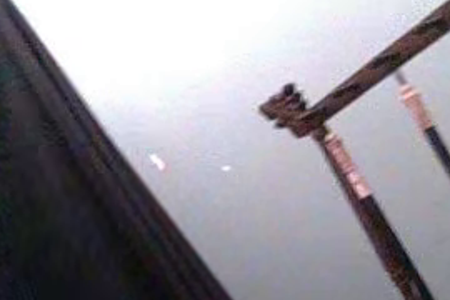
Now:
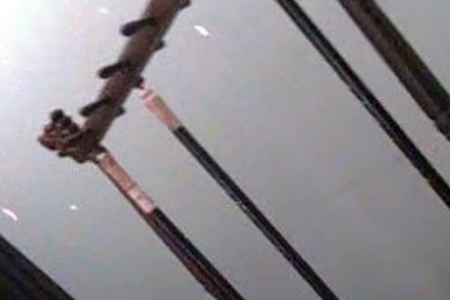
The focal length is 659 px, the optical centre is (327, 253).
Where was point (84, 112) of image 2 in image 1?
[331, 95]
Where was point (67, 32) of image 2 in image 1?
[275, 5]
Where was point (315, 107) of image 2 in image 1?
out of view
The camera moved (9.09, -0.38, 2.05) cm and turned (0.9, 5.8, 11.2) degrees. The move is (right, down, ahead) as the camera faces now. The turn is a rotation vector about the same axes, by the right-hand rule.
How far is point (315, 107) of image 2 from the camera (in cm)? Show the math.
Same point in image 1: out of view, so can't triangulate
Depth ≈ 54.4 cm
